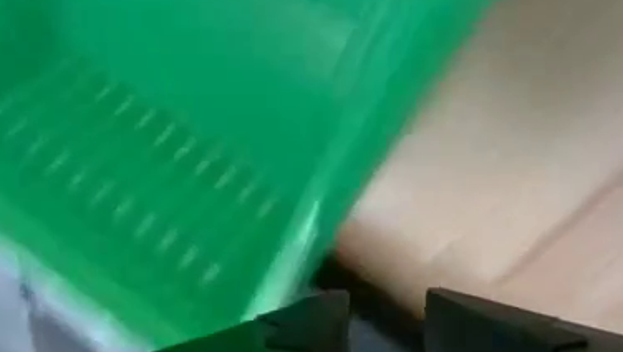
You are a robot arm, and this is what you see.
Input: What's the z-distance of the surface at column 496, row 130 from the camera (metres)? A rough figure will do.
Output: 0.14 metres
Input: Would you say the surface at column 410, row 229 is behind the surface at column 592, row 2, depth-wise, from the camera's view? Write 1 for yes and 0 for no.
Output: 1
Input: Depth to the surface at column 560, row 127, please. Use metres. A rough figure will do.
Output: 0.13 metres
Input: In the actual world, the surface at column 504, row 196 is how far from the surface at column 410, row 229 (metres)? A rough figure will do.
Output: 0.03 metres
Input: From the surface at column 418, row 175, how far is the surface at column 496, row 130 (metres)? A rough figure will do.
Output: 0.03 metres
